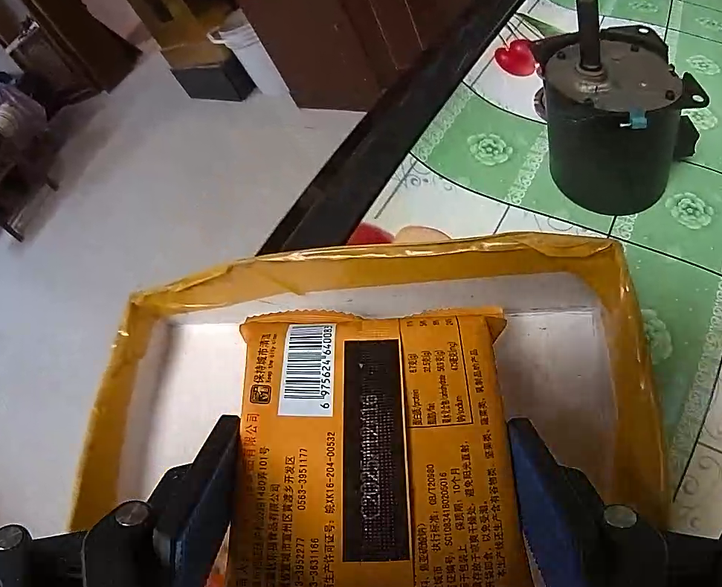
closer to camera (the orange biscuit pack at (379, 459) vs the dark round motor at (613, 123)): The orange biscuit pack
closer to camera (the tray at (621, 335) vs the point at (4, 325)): The tray at (621, 335)
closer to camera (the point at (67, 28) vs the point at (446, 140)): The point at (446, 140)
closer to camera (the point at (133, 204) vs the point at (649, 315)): The point at (649, 315)
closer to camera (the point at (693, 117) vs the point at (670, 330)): The point at (670, 330)
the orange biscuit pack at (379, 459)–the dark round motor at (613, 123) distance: 13.3 cm
